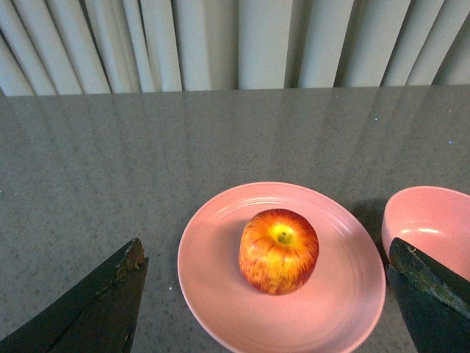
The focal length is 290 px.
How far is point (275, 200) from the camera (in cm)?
35.2
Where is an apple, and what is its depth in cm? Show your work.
Position in the image: (279, 250)
Opposite edges: (278, 209), (278, 294)
Size in pixels = 294 - 209 = 85 px
True size ≈ 7.3 cm
Depth = focal length × true size / size in pixels = 290 × 7.3 / 85 = 24.9 cm
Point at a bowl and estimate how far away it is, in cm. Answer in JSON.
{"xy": [429, 220], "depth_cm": 32.8}
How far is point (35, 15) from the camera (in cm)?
46.0
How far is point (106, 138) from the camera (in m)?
0.467
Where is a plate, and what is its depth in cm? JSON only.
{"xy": [213, 287], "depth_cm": 27.6}
